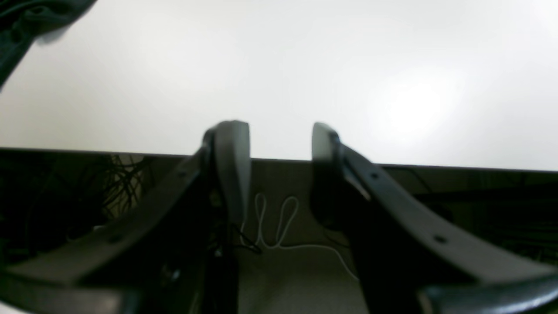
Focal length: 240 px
So how far is the spot at pixel (62, 80) from the spot at pixel (308, 281)?
(A) 88 centimetres
(B) 45 centimetres
A
What's the camera's distance to the spot at pixel (546, 26)?
(A) 41 centimetres
(B) 14 centimetres
(C) 70 centimetres
(D) 24 centimetres
D
The spot at pixel (31, 51) from the spot at pixel (529, 139), distance?
(A) 44 centimetres
(B) 87 centimetres
A
What's the length of the vector from the spot at pixel (546, 26) to the spot at pixel (359, 127)?
(A) 47 centimetres
(B) 24 centimetres
B
